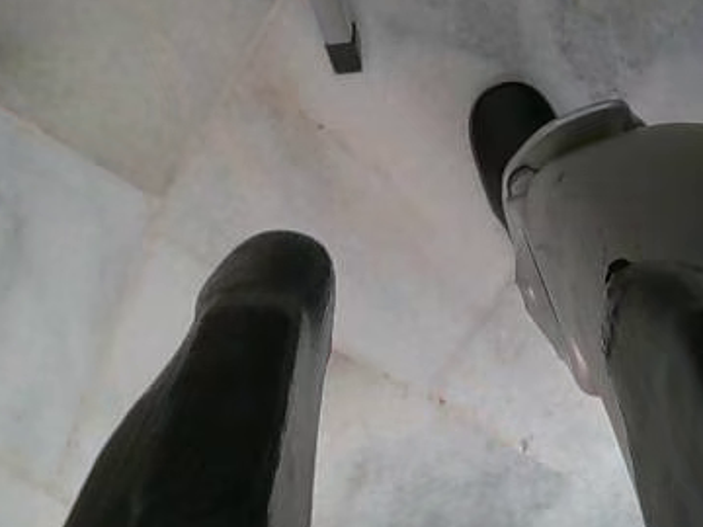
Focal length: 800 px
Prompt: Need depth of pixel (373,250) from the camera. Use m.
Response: about 0.640 metres

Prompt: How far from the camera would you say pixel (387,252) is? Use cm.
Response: about 63.9 centimetres

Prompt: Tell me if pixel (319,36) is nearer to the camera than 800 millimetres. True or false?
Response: true

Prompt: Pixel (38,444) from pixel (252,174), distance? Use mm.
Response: about 313 millimetres

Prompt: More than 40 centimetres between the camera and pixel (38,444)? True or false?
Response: true

